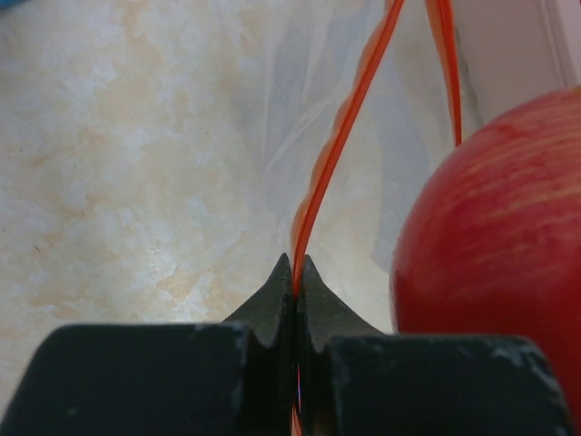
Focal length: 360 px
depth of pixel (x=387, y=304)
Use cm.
35.1 centimeters.

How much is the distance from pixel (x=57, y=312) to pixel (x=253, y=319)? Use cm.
34.2 centimeters.

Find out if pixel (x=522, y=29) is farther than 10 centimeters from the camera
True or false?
True.

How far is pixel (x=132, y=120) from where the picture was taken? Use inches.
12.6 inches.

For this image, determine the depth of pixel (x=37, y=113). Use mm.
315 millimeters.

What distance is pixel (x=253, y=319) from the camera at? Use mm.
83 millimeters.

